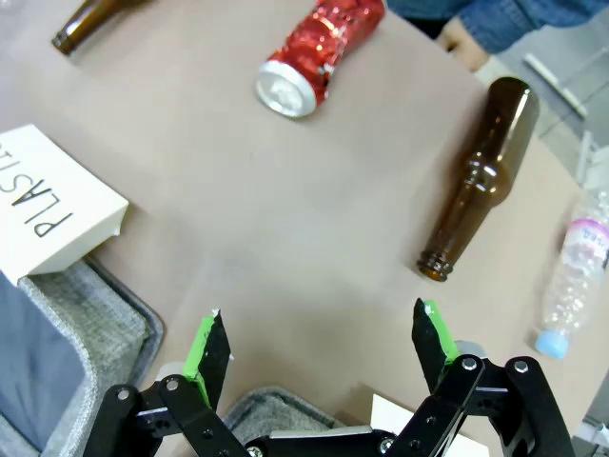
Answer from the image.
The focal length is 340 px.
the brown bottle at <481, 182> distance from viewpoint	23.1 cm
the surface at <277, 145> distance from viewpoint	26.0 cm
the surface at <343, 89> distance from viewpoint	27.1 cm
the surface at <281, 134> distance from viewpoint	26.1 cm
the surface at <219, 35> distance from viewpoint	26.3 cm
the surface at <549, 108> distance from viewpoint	131.8 cm
